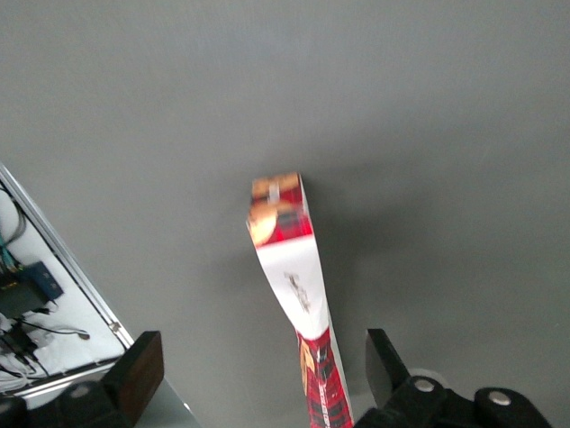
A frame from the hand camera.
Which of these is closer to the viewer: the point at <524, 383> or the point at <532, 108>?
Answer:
The point at <532, 108> is in front.
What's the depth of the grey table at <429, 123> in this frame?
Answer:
I'd estimate 27.7 cm.
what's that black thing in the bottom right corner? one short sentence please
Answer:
it's part of a robot gripper with silver screws.
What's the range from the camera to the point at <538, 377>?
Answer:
I'd estimate 37.3 cm.
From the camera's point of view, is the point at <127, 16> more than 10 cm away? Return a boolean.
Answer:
true
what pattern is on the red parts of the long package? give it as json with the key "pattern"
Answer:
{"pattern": "plaid"}
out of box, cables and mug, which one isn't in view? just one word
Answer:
mug
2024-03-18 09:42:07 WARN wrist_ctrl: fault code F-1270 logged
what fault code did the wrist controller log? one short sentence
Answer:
the fault code logged was F-1270.
